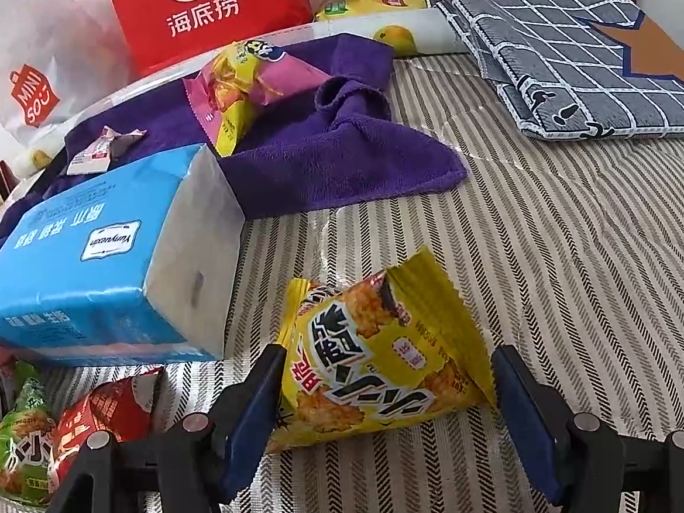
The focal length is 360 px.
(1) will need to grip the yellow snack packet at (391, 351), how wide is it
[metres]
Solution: 0.05 m.
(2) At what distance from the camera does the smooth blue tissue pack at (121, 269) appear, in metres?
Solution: 0.09 m.
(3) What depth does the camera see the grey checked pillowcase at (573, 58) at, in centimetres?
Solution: 23 cm.
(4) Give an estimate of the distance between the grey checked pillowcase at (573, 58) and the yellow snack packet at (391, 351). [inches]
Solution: 11 in.
